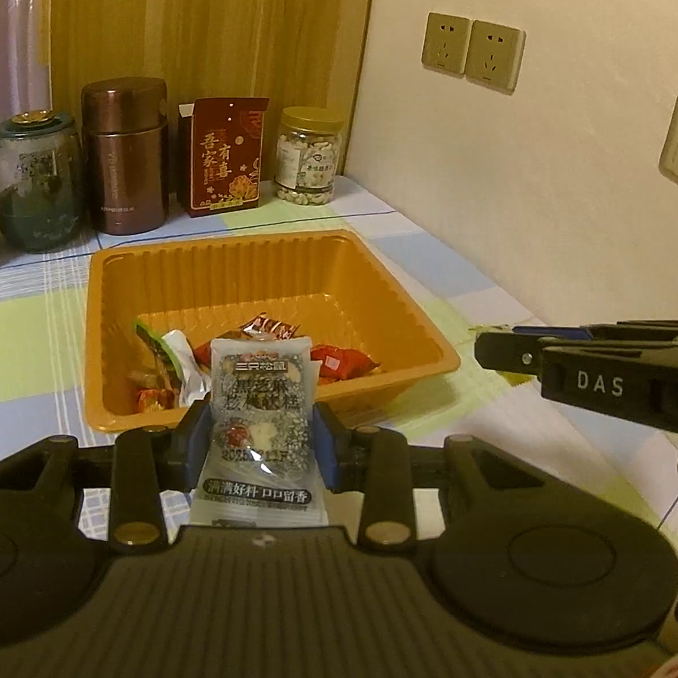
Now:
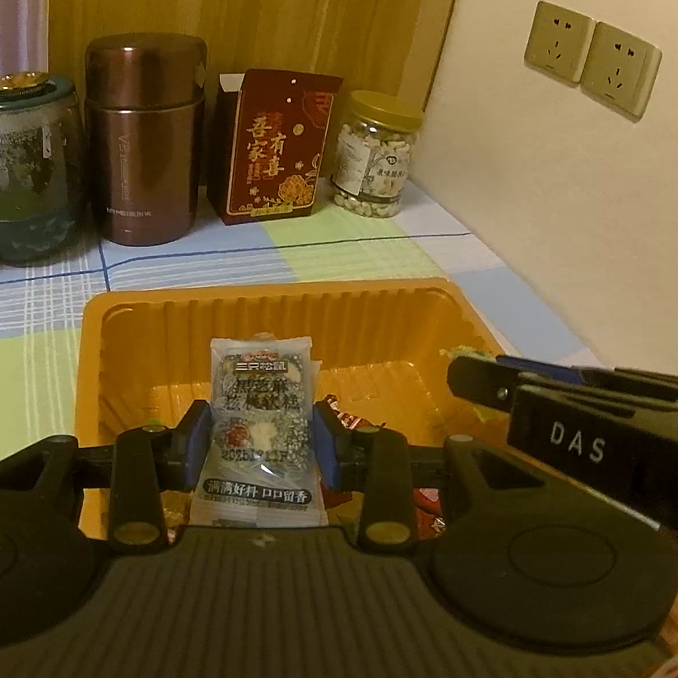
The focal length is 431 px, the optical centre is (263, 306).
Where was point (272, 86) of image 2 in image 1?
[216, 109]
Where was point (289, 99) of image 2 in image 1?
[229, 118]
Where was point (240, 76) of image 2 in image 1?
[191, 105]
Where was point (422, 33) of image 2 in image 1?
[341, 54]
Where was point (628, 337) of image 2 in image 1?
[531, 271]
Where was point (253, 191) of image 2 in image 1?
[209, 190]
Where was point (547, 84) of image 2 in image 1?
[440, 79]
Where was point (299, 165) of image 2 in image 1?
[243, 168]
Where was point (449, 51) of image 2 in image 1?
[366, 66]
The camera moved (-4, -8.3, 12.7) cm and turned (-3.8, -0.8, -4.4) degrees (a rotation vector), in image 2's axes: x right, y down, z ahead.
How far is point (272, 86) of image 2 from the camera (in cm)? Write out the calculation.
In image 1: (216, 109)
Lens distortion: too large to triangulate
Depth by eye ~ 35.5 cm
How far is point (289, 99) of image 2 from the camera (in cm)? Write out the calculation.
In image 1: (229, 118)
Lens distortion: too large to triangulate
Depth by eye ~ 37.1 cm
